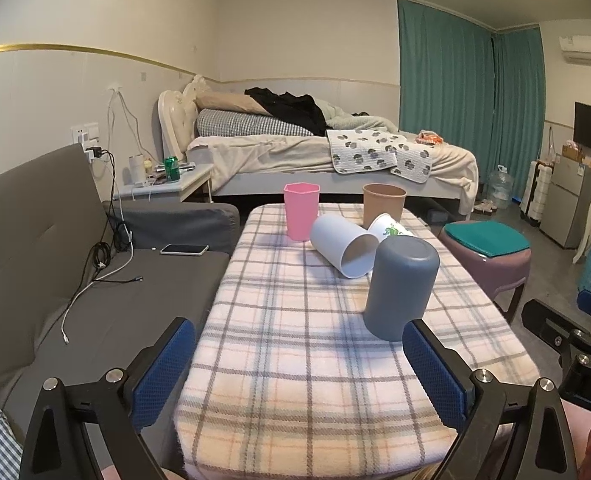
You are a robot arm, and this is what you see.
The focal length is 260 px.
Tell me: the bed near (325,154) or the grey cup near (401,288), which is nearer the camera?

grey cup

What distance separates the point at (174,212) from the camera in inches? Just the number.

32.2

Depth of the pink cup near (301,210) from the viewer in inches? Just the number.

17.5

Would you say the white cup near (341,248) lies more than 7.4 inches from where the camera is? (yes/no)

Yes.

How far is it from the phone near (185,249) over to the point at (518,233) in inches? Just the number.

43.3

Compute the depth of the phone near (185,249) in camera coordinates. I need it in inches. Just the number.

32.7

